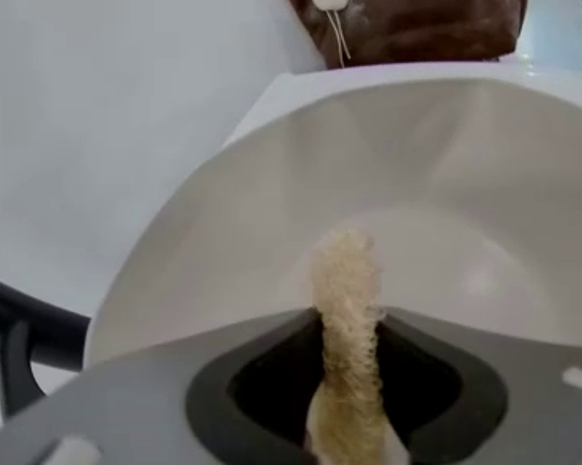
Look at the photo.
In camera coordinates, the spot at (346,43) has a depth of 11.1in.
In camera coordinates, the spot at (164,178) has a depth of 9.6in.
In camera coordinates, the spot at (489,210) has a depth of 5.1in.
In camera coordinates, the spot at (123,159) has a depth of 8.2in.
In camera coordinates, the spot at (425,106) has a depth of 5.1in.
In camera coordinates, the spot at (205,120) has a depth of 10.2in.
